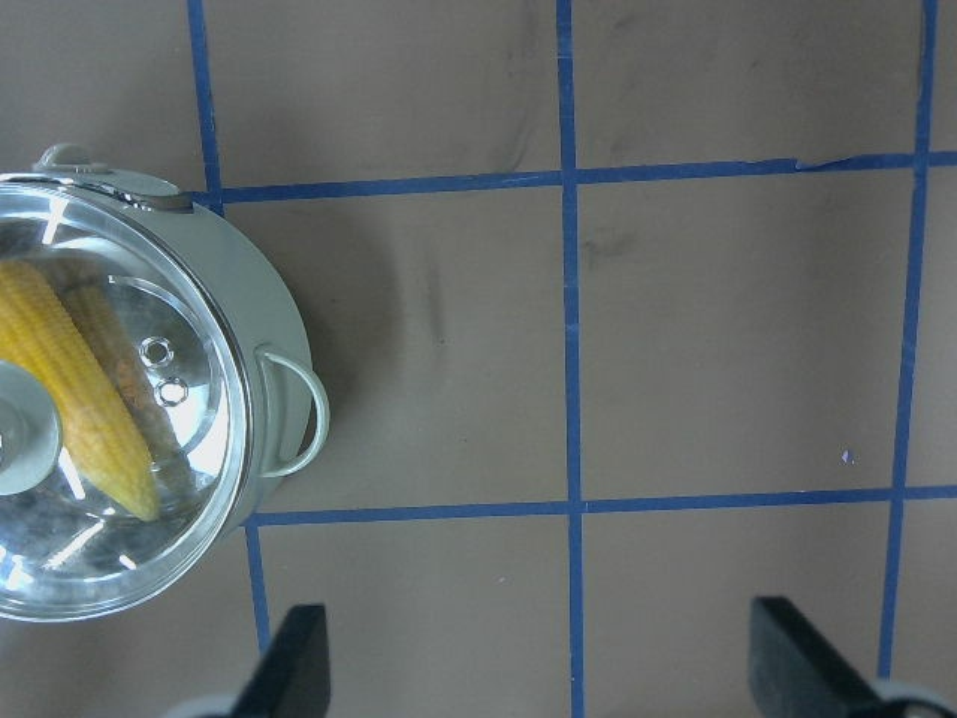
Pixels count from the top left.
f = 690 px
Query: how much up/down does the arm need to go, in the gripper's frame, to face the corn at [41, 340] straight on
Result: up 1.8 inches
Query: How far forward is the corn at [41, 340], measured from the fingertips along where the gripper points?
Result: approx. 9.8 inches
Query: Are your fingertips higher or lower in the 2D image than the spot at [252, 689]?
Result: higher
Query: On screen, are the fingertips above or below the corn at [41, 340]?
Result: below
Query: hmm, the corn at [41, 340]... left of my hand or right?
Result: left
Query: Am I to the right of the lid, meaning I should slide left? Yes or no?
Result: yes
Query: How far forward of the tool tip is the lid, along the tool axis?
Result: approx. 10.0 inches
